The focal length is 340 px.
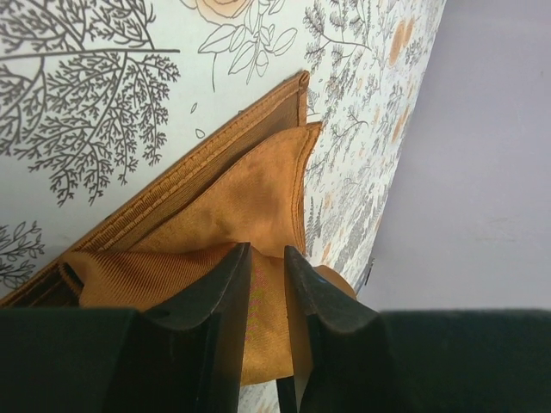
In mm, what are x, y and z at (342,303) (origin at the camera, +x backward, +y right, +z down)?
(-81, 18, 23)

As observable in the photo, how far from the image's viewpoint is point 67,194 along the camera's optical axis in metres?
0.08

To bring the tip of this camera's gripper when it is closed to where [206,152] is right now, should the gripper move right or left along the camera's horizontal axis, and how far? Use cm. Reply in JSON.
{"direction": "left", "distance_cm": 2.1}

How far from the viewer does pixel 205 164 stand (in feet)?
0.41

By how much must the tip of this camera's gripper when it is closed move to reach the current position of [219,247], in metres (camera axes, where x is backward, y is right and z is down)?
(0.001, -0.020, -0.001)

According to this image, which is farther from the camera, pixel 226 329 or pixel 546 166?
pixel 546 166

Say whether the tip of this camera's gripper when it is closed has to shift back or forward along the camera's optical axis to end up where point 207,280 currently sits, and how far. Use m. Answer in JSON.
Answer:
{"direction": "back", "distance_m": 0.051}

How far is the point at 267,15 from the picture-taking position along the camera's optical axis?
12.6cm

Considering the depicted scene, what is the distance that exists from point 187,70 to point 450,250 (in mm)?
706

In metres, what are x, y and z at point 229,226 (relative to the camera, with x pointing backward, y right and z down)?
(-0.152, -0.018, 0.008)

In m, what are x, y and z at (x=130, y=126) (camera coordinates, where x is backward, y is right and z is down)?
(-0.090, -0.037, -0.022)

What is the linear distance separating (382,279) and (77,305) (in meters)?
0.80

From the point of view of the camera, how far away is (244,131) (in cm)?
13.8

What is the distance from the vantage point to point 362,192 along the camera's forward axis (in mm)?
409

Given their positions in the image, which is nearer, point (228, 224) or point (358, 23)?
point (228, 224)

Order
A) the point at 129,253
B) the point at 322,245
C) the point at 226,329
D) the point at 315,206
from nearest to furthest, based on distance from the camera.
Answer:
the point at 226,329 < the point at 129,253 < the point at 315,206 < the point at 322,245

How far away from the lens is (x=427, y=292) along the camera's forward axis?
29.87 inches

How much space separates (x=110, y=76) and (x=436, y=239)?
713 mm

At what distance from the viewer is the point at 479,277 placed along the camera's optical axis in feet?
2.20

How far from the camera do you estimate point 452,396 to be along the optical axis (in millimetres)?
29

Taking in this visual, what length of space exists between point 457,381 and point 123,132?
89 mm

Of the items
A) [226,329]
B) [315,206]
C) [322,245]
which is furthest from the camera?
[322,245]

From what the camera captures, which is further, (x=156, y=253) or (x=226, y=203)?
(x=226, y=203)

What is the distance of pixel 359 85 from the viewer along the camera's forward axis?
25.3cm

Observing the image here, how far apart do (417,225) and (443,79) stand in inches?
11.21

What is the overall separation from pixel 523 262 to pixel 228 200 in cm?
68.1

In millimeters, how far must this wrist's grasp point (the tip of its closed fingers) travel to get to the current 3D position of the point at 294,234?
69
